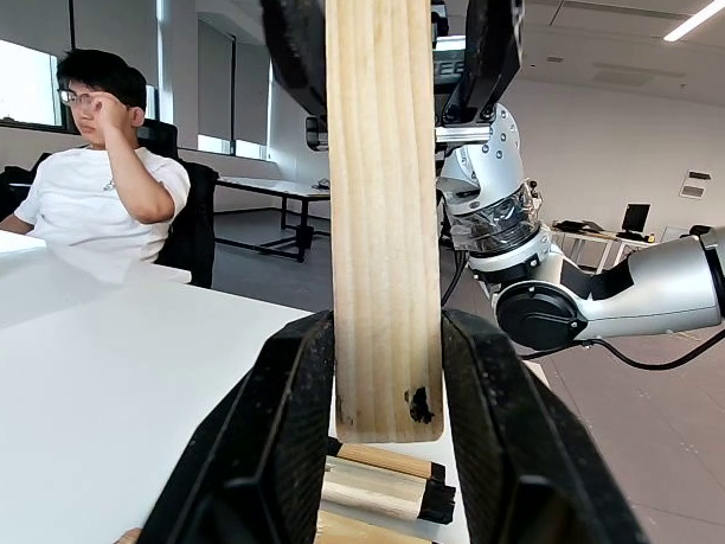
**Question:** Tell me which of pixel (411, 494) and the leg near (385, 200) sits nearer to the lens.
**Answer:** leg near (385, 200)

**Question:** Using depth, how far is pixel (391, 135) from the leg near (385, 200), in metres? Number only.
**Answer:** 0.017

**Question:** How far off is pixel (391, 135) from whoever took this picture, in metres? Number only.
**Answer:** 0.097

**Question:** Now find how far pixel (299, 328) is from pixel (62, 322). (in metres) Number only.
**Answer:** 0.634

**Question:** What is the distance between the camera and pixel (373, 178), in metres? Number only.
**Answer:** 0.096

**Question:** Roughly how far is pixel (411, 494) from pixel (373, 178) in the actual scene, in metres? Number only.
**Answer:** 0.286

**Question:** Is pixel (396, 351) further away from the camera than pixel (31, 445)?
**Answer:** nope

